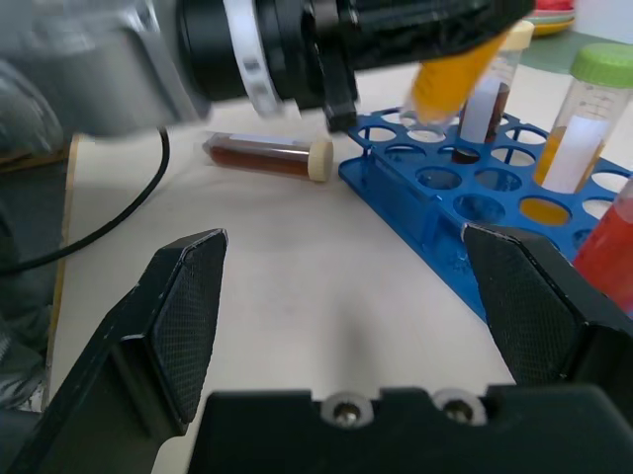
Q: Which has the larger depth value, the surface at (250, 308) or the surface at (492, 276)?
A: surface at (250, 308)
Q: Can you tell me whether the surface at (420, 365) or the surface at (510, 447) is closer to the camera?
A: surface at (510, 447)
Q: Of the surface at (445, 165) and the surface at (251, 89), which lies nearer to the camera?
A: surface at (251, 89)
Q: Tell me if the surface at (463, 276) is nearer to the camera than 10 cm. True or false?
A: False
